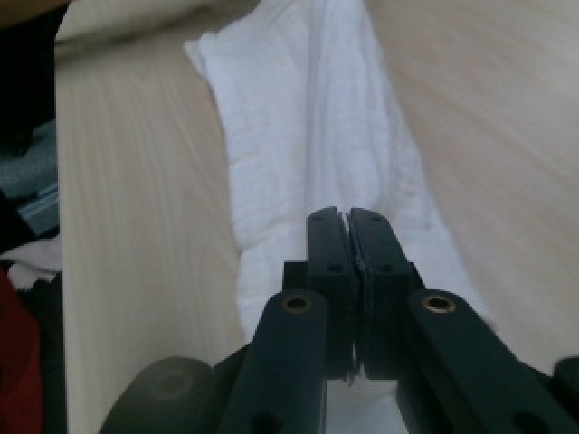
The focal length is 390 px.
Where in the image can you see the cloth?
[306,118]

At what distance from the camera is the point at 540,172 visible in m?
0.17

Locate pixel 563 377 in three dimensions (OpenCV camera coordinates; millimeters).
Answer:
(38, 22, 52)

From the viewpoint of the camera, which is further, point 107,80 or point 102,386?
point 107,80

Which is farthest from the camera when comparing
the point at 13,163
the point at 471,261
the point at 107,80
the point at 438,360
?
the point at 13,163

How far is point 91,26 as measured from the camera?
0.40m

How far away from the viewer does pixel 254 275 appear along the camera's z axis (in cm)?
17.1

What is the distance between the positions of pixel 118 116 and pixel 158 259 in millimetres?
139

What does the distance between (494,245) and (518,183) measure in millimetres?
35

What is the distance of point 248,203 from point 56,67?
0.28m

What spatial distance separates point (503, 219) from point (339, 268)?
0.11 meters

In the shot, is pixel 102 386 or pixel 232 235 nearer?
pixel 102 386

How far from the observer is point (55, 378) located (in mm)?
226

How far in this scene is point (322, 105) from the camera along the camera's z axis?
0.20 metres

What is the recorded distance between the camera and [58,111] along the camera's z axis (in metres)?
0.31

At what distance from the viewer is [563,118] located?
18.3cm

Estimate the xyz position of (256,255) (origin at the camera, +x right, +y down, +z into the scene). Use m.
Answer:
(-0.015, 0.017, 0.176)

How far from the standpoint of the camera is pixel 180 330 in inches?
6.48
